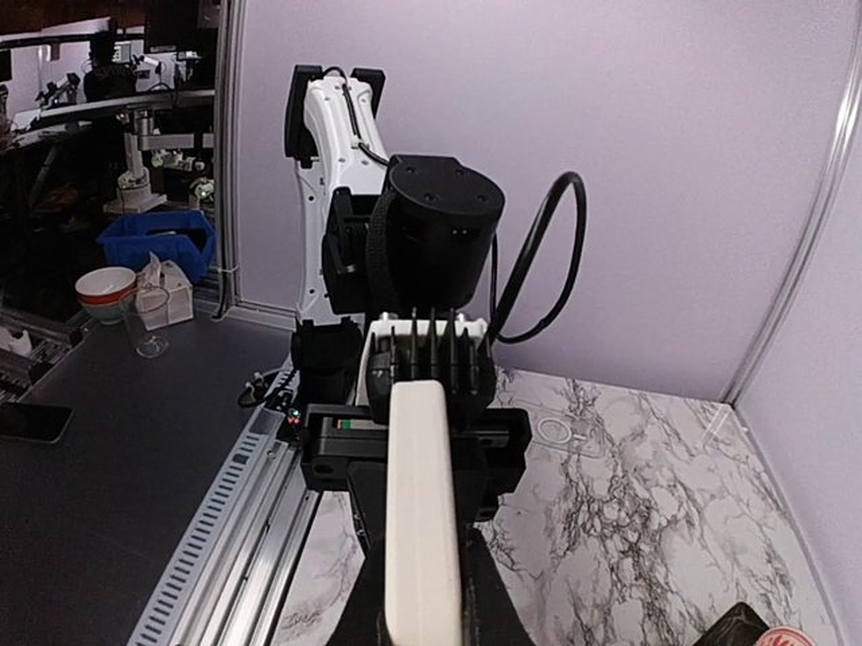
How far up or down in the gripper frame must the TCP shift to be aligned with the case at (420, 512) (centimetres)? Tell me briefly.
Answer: Nudge it 1.9 centimetres up.
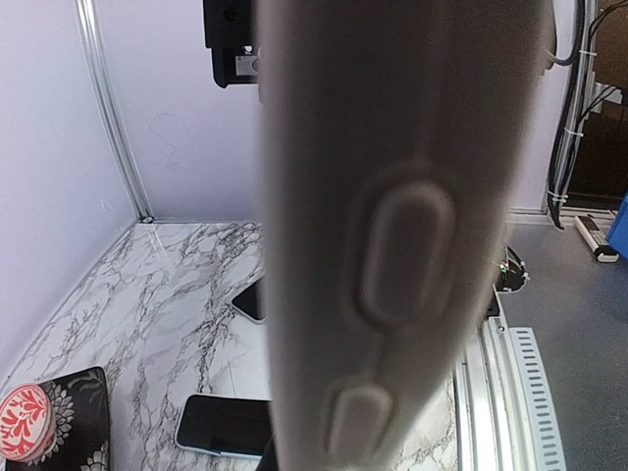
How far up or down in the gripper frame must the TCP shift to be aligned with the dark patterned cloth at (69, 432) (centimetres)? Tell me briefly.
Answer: Nudge it 27.3 centimetres down.
